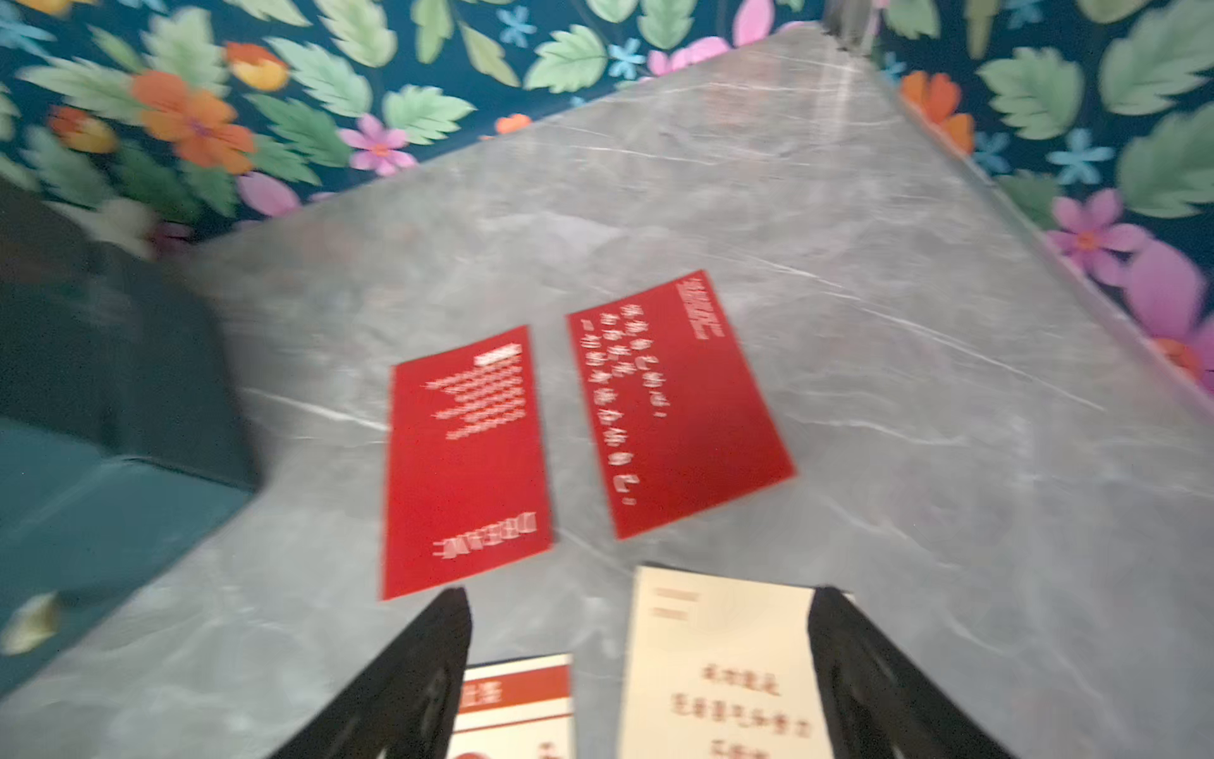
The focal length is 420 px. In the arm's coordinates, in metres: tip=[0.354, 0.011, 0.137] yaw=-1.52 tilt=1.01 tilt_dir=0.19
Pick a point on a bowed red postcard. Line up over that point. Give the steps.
Bowed red postcard: at (680, 422)
Where the gripper would land: (680, 629)
Error right in the image ≈ 0.008 m
Error up in the image ≈ 0.099 m
Image right, in the arm's axes = (cos(yaw), sin(yaw)) = (cos(-1.52), sin(-1.52)) = (0.051, -0.999)
Image up, in the arm's axes = (-sin(yaw), cos(yaw)) = (0.999, 0.051)
Move = error right × image right + error up × image up = 0.008 × (0.051, -0.999) + 0.099 × (0.999, 0.051) = (0.099, -0.003) m
Goal = tip + move = (0.354, 0.011) + (0.099, -0.003) = (0.453, 0.008) m
Length of the move = √(0.099² + (-0.003)²) = 0.099 m
Already lined up (within 0.02 m)? 0.099 ≥ 0.02, so no
